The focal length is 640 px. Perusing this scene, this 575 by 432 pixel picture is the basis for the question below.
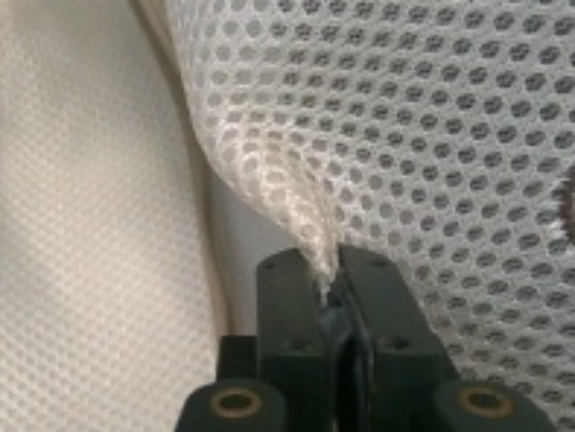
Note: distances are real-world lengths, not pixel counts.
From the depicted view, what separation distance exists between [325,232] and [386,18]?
3.8 cm

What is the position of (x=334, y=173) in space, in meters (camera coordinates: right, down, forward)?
(0.009, -0.008, 0.129)

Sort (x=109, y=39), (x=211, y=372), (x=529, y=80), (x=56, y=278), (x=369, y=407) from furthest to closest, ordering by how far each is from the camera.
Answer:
1. (x=109, y=39)
2. (x=56, y=278)
3. (x=211, y=372)
4. (x=529, y=80)
5. (x=369, y=407)

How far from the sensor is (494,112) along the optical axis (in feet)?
0.348

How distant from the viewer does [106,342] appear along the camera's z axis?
180mm

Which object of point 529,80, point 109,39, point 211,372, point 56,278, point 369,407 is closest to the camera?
point 369,407

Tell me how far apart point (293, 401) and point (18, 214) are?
0.533 ft

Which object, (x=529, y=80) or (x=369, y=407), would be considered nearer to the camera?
(x=369, y=407)

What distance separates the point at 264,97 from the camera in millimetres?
127

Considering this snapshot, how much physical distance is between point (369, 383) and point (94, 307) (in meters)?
0.129

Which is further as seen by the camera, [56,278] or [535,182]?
[56,278]

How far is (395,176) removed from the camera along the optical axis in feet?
0.394

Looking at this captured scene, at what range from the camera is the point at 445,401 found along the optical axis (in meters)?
0.071

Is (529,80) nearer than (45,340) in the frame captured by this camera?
Yes

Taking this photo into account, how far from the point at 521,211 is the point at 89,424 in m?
0.127

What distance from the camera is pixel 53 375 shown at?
0.584 feet

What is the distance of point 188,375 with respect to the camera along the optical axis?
16.7 centimetres

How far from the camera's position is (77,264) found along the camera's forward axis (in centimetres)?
19.7

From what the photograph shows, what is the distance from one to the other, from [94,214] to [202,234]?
4.1cm

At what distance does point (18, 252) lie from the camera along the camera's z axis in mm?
203

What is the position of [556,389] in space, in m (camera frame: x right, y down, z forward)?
(0.046, 0.030, 0.107)

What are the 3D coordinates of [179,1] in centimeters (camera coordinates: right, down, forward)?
(-2.5, -4.8, 14.7)

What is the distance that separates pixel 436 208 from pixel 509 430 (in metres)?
0.055
